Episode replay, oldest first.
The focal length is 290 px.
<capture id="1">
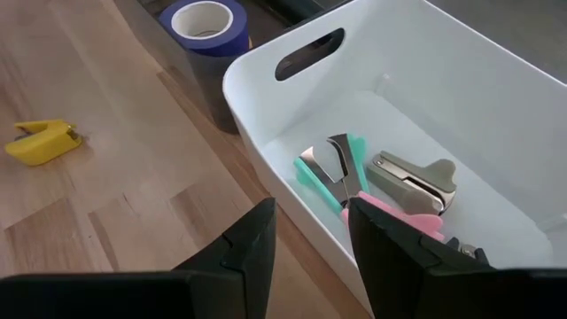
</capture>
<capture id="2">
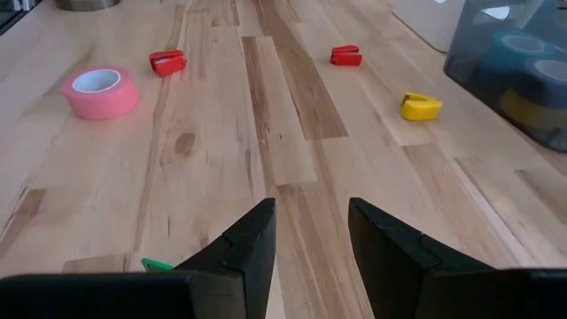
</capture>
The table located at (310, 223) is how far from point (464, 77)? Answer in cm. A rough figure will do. about 29 centimeters
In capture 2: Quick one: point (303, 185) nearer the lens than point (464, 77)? yes
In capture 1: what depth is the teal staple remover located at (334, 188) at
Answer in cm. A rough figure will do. about 18 centimeters
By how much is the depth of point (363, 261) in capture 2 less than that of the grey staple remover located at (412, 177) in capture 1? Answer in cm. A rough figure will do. 9 centimeters
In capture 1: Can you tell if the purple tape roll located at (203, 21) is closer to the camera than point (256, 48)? no
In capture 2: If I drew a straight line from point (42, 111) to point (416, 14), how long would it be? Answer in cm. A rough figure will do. about 51 centimeters
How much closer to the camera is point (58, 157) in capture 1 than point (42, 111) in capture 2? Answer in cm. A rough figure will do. 7 centimeters
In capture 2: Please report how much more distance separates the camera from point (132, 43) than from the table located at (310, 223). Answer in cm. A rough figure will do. about 18 centimeters
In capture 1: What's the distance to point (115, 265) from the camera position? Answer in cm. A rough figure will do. about 17 centimeters
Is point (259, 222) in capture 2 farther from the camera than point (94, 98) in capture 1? no
